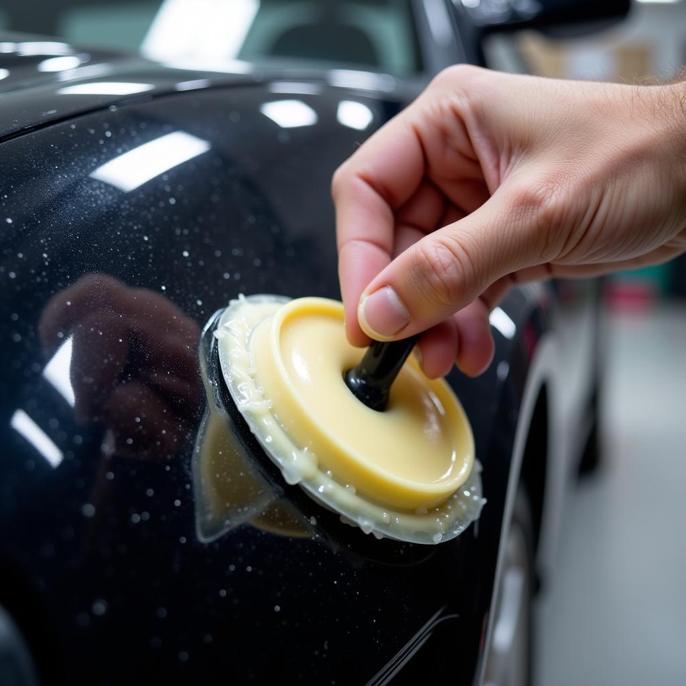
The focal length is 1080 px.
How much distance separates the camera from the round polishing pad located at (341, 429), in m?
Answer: 0.316 metres
